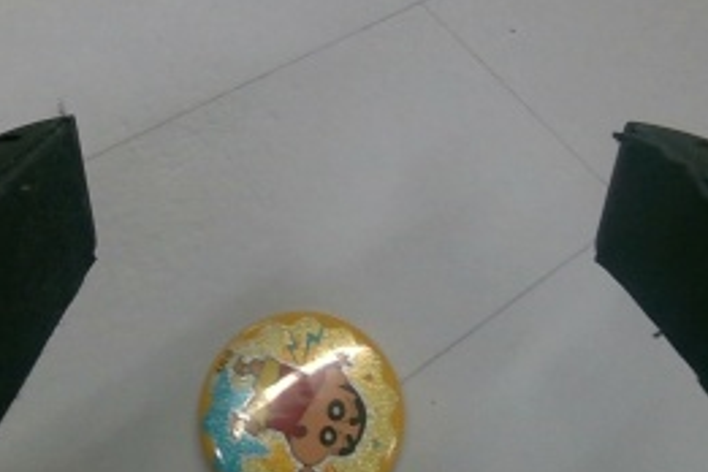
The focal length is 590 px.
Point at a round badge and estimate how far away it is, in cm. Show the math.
Location: (299, 405)
Opposite edges: (202, 419), (402, 419)
Apparent span = 402 - 202 = 200 px
Actual span: about 4.3 cm
Distance = focal length * actual span / apparent span = 590 * 4.3 / 200 = 12.7 cm
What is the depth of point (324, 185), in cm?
16.0
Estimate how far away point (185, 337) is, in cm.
13.8
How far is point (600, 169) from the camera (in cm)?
16.7
